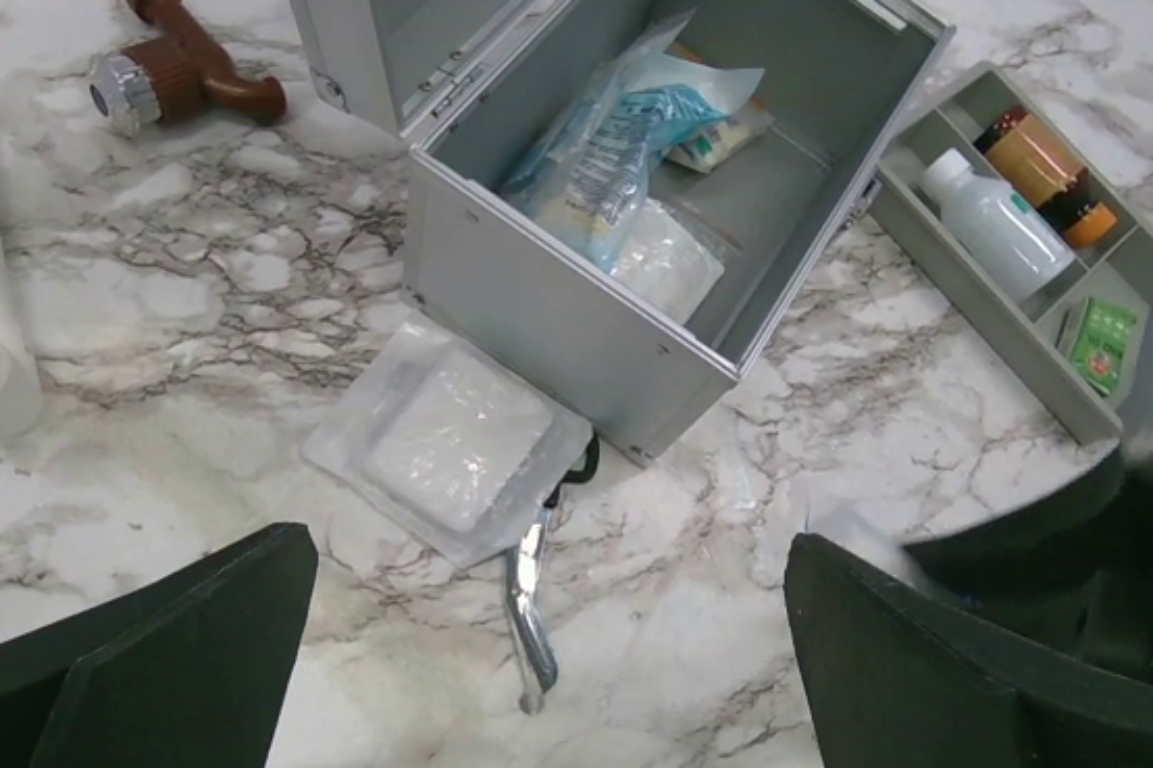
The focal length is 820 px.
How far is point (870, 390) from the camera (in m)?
0.475
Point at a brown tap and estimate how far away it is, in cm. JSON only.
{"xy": [165, 78], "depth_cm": 39.9}
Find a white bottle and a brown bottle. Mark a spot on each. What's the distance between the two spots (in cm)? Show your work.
White bottle: pixel (993, 221), depth: about 48.4 cm
Brown bottle: pixel (1020, 148), depth: about 51.0 cm
Gap across the image: about 6.2 cm
Depth gap = 51.0 - 48.4 = 2.6 cm
Total distance = sqrt(gap across the image^2 + depth gap^2) = sqrt(6.2^2 + 2.6^2) = 6.7 cm
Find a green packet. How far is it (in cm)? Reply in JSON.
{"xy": [1095, 331], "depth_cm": 49.8}
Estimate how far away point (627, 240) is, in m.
0.443
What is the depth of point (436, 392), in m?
0.394
